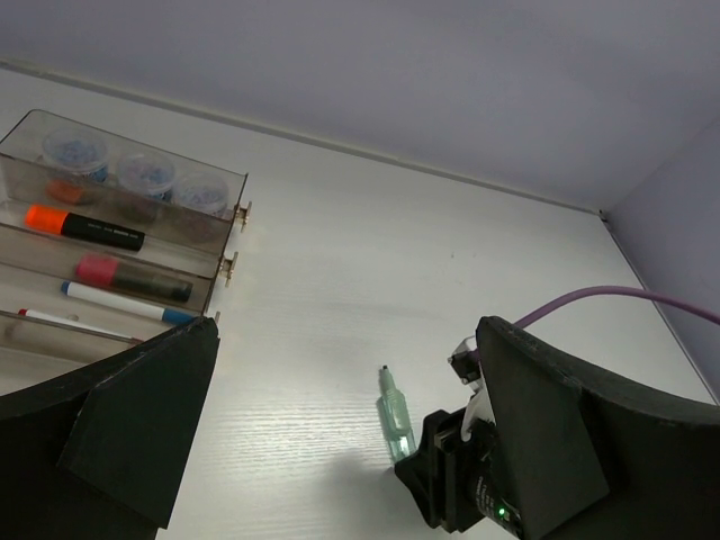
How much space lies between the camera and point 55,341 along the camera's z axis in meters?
0.36

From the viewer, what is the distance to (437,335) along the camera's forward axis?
563 millimetres

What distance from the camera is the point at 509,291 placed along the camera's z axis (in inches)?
26.66

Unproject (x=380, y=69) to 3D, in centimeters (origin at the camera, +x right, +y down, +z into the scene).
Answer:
(2.7, -31.7, 67.0)

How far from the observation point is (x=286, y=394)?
17.15 inches

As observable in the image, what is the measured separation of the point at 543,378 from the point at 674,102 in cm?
93.9

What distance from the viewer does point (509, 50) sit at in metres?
0.67

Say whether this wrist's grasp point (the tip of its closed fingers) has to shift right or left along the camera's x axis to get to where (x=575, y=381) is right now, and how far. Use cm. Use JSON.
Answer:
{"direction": "right", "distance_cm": 4.8}

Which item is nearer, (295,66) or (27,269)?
(27,269)

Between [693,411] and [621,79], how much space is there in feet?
2.81

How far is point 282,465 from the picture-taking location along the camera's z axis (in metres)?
0.40

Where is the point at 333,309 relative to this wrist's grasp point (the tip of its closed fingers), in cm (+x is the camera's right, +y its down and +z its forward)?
(-2.9, 2.3, 37.1)

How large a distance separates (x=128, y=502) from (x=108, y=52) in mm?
679

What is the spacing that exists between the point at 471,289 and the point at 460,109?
1.059 feet

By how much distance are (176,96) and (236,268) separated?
336 mm

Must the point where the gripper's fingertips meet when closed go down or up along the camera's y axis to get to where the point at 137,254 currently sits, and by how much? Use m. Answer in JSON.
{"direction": "up", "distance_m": 0.039}

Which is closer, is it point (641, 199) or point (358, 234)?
point (358, 234)

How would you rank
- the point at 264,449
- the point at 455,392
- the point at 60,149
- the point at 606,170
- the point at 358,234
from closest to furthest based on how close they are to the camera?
the point at 264,449 < the point at 60,149 < the point at 455,392 < the point at 358,234 < the point at 606,170

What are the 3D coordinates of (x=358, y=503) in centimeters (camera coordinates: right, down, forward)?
(-0.5, 20.8, 40.2)

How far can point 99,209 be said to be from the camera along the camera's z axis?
45.5 cm

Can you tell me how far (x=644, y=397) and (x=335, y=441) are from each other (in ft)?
1.26

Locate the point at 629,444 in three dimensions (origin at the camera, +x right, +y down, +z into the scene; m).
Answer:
(0.040, 0.025, 0.065)

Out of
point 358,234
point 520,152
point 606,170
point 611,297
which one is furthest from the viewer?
point 606,170

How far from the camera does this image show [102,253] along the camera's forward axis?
0.41 metres

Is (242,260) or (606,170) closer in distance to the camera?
(242,260)

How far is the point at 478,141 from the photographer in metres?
0.81

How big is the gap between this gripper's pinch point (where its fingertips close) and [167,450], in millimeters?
65
